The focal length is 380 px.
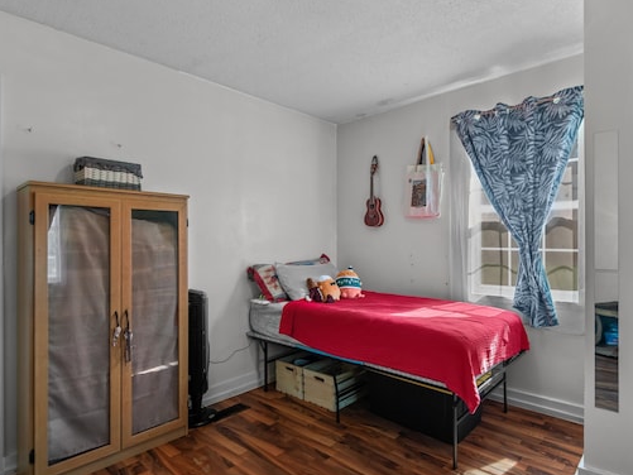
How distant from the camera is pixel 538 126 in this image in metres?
2.68

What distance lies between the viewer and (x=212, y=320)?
10.5ft

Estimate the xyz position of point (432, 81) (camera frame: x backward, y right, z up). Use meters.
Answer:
(-3.07, 0.98, 1.30)

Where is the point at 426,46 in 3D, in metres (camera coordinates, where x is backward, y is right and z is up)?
(-2.49, 0.75, 1.30)

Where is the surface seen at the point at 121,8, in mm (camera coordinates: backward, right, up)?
(-2189, -1095, 1301)

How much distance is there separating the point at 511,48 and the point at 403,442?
2736 mm

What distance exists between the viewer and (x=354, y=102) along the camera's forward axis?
357cm

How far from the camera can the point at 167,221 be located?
2.57 meters

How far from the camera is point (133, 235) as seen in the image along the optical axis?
2418 mm

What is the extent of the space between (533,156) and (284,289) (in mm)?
2263

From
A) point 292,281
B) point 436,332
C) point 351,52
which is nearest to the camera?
point 436,332

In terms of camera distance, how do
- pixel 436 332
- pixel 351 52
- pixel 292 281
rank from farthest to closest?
1. pixel 292 281
2. pixel 351 52
3. pixel 436 332

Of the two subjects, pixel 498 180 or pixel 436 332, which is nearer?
pixel 436 332

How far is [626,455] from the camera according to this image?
1.74 metres

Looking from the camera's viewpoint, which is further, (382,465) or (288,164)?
(288,164)

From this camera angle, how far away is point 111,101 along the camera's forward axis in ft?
8.80

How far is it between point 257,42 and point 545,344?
9.81 feet

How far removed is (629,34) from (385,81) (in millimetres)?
1694

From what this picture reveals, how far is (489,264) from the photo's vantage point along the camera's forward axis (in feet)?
10.2

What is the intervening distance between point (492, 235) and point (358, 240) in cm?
141

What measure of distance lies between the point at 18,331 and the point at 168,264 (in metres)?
0.87

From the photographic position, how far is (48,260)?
2124 millimetres

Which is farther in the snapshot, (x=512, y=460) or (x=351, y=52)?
(x=351, y=52)
